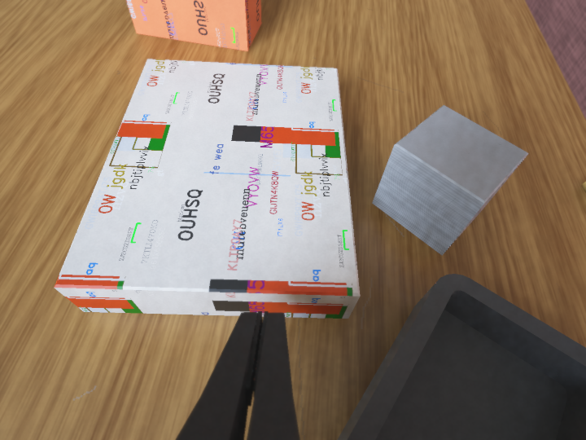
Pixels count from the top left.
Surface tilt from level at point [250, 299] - 90 deg
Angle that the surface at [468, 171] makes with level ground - 0 deg
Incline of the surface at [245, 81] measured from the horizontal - 0 deg
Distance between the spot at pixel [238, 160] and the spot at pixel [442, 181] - 83 millimetres
